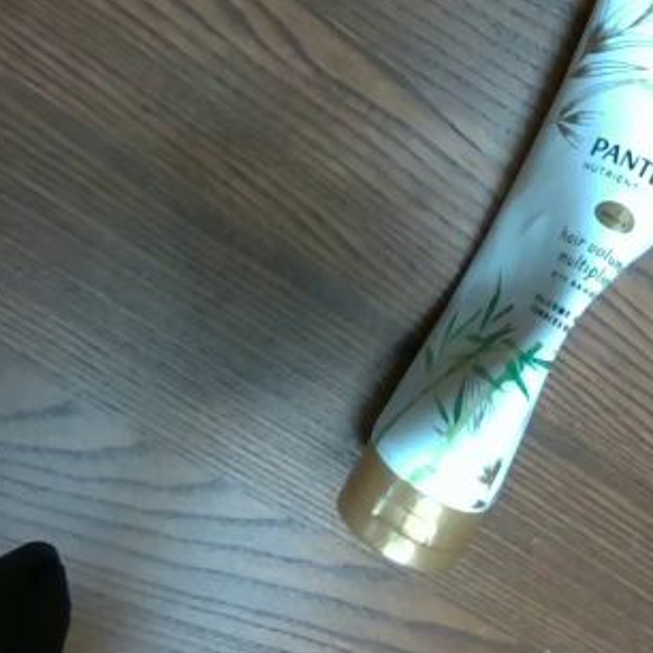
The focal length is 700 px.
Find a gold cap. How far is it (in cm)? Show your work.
Location: (421, 532)
Edge pixels: (348, 482), (460, 553)
Apparent size = sqrt((460 - 348)^2 + (553 - 482)^2) = 133 px
True size ≈ 4.4 cm
Distance from the camera = focal length * true size / apparent size = 700 * 4.4 / 133 = 23.2 cm
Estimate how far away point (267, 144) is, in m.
0.233
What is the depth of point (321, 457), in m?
0.271
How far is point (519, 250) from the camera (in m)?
0.223
